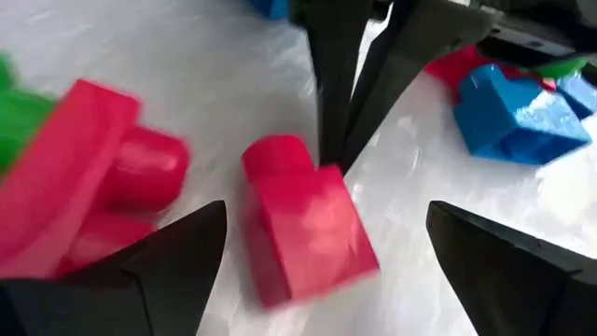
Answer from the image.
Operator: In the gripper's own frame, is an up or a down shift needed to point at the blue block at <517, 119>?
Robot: up
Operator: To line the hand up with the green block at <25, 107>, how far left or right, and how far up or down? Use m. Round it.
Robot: left 0.09 and up 0.04
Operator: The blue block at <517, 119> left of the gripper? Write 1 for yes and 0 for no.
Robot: 0
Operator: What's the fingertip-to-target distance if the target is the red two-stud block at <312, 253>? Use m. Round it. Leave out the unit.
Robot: 0.02
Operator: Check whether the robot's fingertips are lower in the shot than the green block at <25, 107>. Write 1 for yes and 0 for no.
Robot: 1
